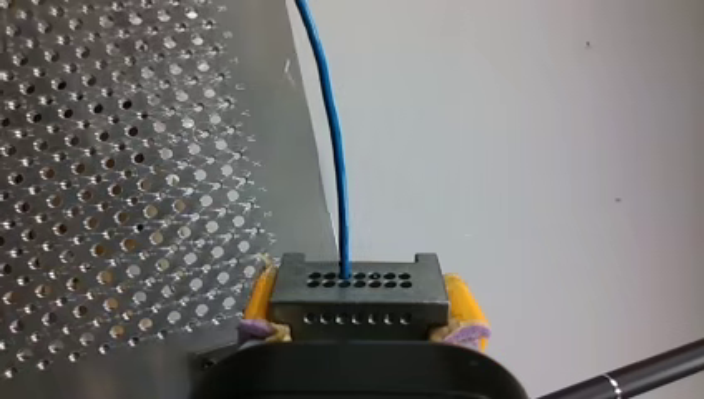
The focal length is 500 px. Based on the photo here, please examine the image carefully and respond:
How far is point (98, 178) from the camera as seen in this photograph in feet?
1.187

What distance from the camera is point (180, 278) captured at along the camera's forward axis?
372 millimetres

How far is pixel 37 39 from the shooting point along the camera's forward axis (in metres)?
0.349

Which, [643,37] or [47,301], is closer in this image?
[47,301]

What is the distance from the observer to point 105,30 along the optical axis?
36.1cm

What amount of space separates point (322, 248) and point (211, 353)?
115 millimetres

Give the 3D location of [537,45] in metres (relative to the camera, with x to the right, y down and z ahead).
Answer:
(0.401, -0.367, 1.099)

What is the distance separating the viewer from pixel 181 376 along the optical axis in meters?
0.372

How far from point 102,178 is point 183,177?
0.056 m

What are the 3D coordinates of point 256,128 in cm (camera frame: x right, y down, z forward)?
(-7.6, -6.6, 38.8)

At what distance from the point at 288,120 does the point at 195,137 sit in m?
0.072

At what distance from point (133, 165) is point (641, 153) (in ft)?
4.121

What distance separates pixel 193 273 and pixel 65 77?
0.540ft

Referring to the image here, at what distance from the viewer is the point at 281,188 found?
1.287ft

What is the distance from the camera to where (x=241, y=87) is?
385 mm

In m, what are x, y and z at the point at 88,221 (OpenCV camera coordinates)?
(-0.189, 0.006, 0.359)

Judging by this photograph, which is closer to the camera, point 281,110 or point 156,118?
point 156,118

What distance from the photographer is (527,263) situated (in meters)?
0.623

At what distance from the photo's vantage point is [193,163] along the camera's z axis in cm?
37.5

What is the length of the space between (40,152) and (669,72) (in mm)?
1438
